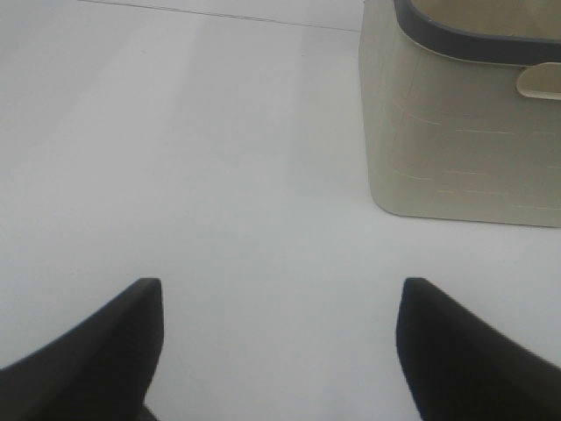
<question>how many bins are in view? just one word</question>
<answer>one</answer>
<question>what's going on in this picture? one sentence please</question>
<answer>a beige bin with a dark rim sits on a plain pale surface, with two dark gripper fingers poking in from the bottom of the view.</answer>
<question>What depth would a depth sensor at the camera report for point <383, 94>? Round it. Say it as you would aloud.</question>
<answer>thirty-eight centimetres</answer>
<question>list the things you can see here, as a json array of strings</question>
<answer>["beige bin with a dark rim", "pale grey-white surface", "two dark gripper fingers"]</answer>
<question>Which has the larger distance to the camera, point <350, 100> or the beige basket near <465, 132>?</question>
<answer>point <350, 100></answer>
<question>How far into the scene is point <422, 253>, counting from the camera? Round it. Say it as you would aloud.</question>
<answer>forty-two centimetres</answer>
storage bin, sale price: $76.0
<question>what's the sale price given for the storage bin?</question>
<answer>it's $76.0</answer>
